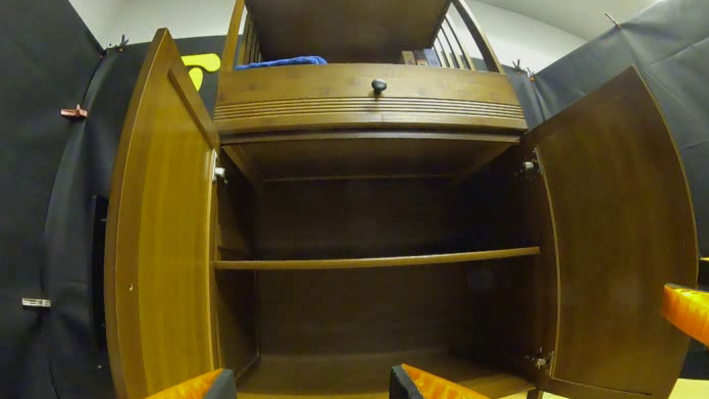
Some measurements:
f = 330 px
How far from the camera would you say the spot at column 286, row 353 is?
78.0 centimeters.
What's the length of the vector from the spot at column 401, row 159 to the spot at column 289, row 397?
59.4 centimeters.
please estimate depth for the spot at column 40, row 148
62.6 centimeters.
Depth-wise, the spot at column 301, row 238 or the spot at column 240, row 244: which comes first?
The spot at column 240, row 244.
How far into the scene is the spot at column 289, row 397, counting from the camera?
49.0 centimeters.
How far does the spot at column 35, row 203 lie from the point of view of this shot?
60.7 centimeters.
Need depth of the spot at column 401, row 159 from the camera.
70.5 centimeters.
